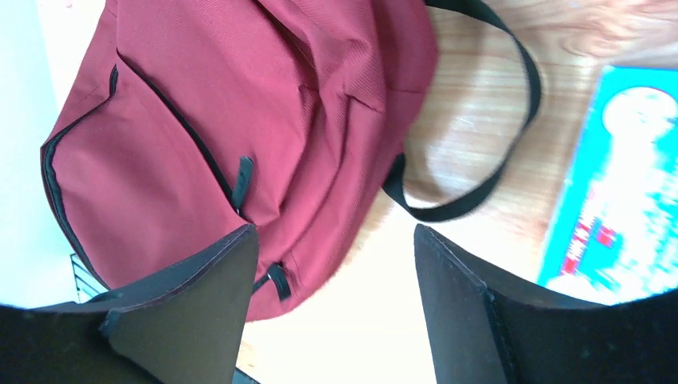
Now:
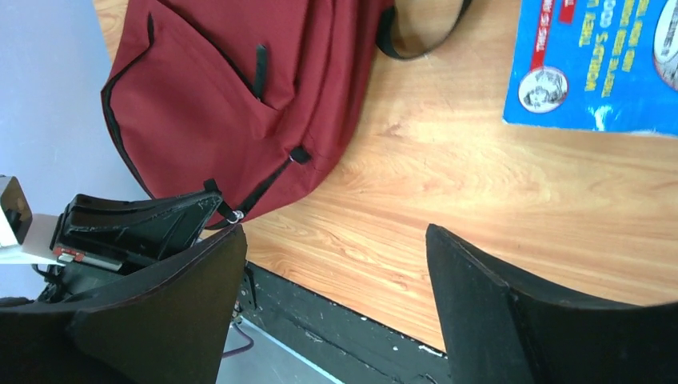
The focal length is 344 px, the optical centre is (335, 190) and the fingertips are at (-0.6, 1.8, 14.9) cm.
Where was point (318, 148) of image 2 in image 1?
[302, 278]
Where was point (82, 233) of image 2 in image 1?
out of view
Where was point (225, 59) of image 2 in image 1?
[201, 153]
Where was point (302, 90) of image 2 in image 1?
[289, 213]
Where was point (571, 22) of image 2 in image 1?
[610, 245]
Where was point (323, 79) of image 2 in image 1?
[316, 213]
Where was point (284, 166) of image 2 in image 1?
[261, 282]
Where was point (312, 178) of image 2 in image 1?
[291, 301]
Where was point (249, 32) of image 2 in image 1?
[234, 133]
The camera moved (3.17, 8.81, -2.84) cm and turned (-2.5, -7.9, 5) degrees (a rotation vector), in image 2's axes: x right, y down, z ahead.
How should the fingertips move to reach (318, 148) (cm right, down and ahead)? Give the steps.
In image 1: (302, 278)
Lens distortion: small
Without the rotation = (302, 278) rotated by (2.5, 7.9, -5) degrees = (357, 262)
Parallax in y = 262 - 148 = 114 px
Pixels from centre = 262 - 190 = 72 px
Depth = (focal length * move down - pixels from centre * move ahead) / parallax = (344 * 8.81 - 72 * (-2.84)) / 114 = (3030.64 - (-204.48)) / 114 = 3235.12 / 114 = 28.4 cm
Right of the camera = (x - centre x) * depth / focal length = (318 - 335) * 28.4 / 344 = -1.4 cm
Down from the camera = (y - centre y) * depth / focal length = (148 - 190) * 28.4 / 344 = -3.5 cm
Offset = (right, down, depth) - fingertips = (-1.4, -3.5, 28.4) - (-0.6, 1.8, 14.9) = (-0.8, -5.3, 13.5) cm
Between the fingers? no
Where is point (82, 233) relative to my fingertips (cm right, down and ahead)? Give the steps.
In image 1: out of view, so can't triangulate
Depth by eye ~ 27.0 cm
Right of the camera ~ -20.1 cm
Down from the camera ~ 3.4 cm
Offset = (right, down, depth) - fingertips = (-20.1, 3.4, 27.0) - (-0.6, 1.8, 14.9) = (-19.5, 1.6, 12.1) cm
Between the fingers? no
